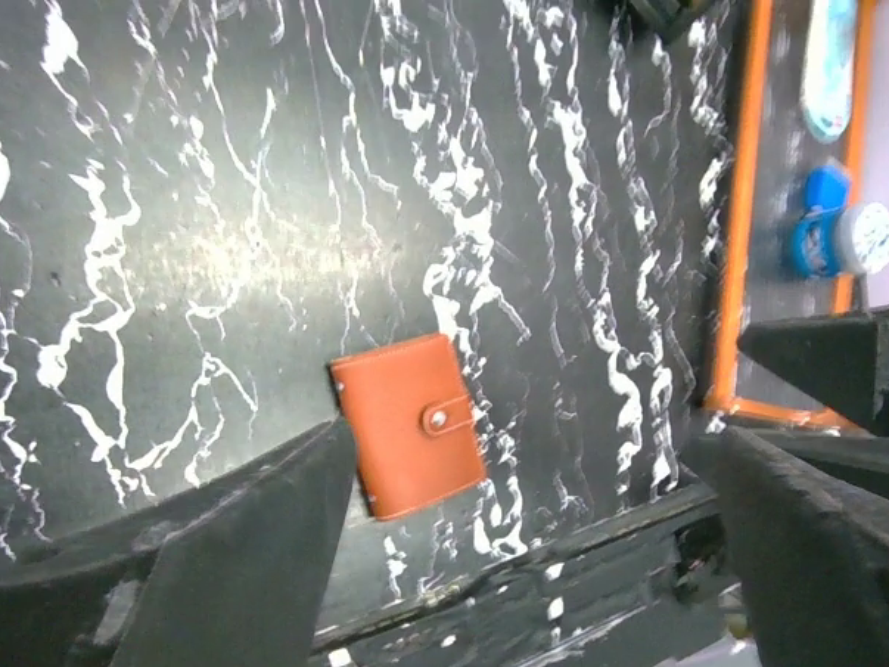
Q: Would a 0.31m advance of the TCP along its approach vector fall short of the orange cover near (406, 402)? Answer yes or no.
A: No
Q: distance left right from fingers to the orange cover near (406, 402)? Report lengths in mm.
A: 82mm to the left
